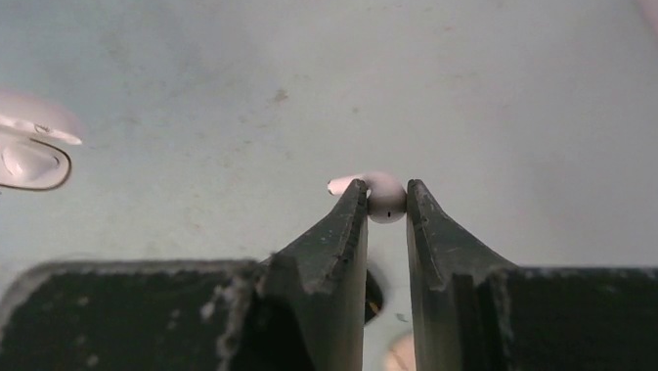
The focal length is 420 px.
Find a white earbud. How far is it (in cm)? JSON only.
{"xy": [386, 192], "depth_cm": 14.2}
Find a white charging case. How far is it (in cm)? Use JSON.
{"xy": [21, 123], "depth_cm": 17.9}
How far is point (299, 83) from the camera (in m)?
0.40
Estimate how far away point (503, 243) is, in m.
0.44
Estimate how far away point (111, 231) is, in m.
0.34
